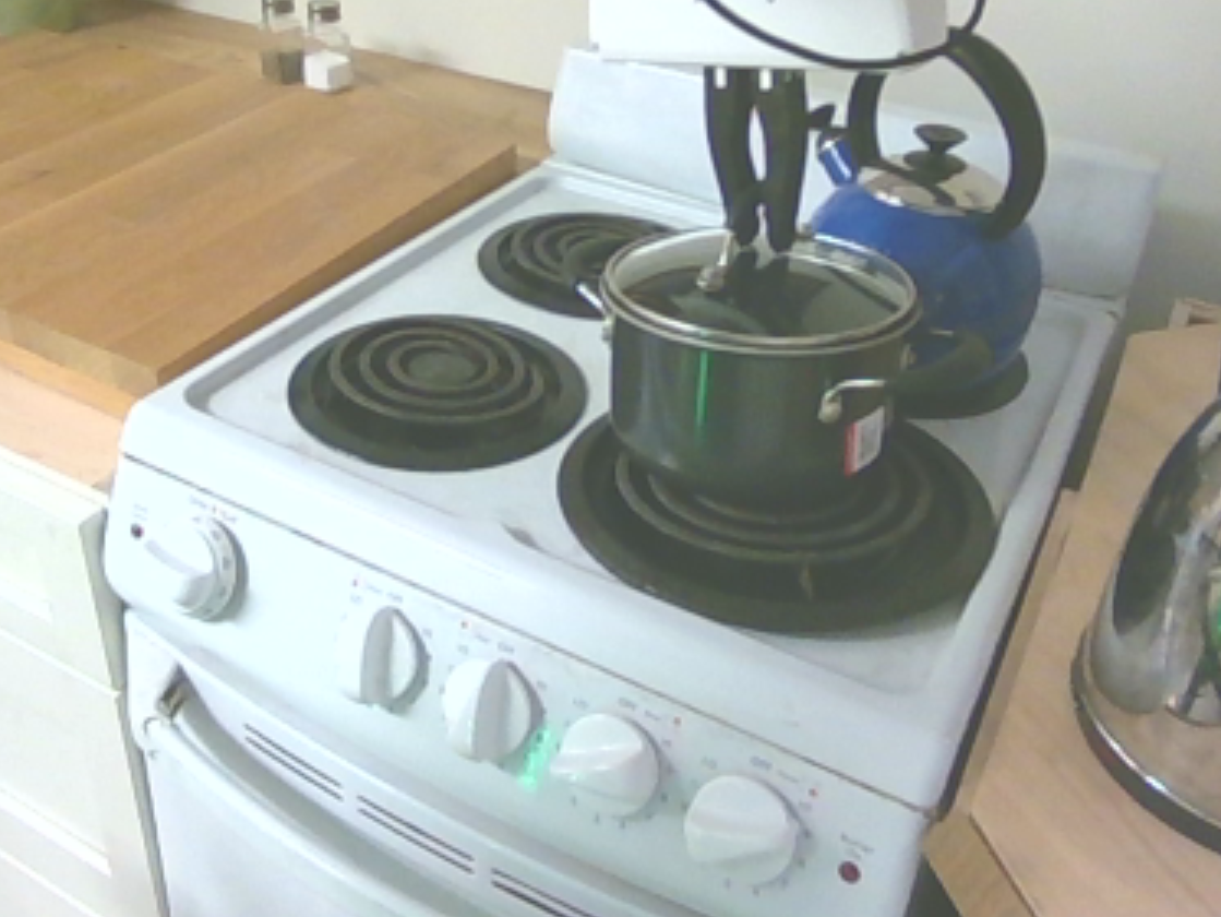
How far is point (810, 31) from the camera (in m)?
0.63
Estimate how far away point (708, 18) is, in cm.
66.9
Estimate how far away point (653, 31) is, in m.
0.70
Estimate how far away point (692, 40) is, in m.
0.68
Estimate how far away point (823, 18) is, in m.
0.62
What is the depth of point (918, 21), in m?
0.59
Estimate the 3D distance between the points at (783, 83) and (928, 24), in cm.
8.2
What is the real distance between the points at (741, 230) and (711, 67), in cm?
8.9
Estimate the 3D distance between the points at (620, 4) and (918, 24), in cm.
17.5
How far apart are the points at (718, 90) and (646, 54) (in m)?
0.05
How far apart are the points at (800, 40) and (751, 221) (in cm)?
10.9
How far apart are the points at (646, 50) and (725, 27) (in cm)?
5.5
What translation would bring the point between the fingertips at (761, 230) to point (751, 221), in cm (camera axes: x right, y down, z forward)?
-0.6, -0.5, -0.3
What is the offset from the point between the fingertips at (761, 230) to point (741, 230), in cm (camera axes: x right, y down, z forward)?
-1.1, 0.0, -0.4
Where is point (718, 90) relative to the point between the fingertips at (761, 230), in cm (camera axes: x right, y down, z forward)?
-2.6, -7.4, -1.9
